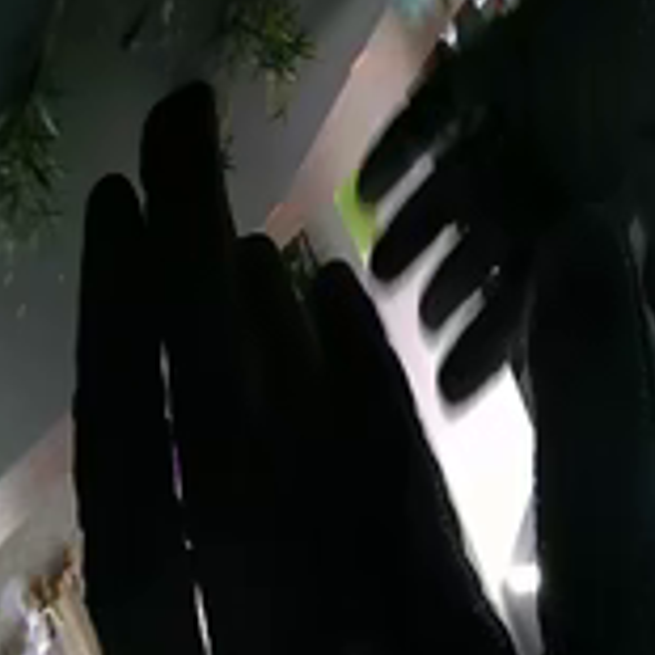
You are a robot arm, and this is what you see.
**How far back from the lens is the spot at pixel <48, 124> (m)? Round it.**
0.12 m or so.

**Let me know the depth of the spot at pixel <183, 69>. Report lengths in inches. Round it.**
Somewhere near 6 in.

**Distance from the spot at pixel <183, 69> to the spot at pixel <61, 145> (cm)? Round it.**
Looks like 4 cm.

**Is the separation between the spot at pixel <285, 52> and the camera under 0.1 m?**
No

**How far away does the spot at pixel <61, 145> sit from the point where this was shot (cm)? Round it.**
Depth: 13 cm.

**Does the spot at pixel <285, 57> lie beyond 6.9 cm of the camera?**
Yes

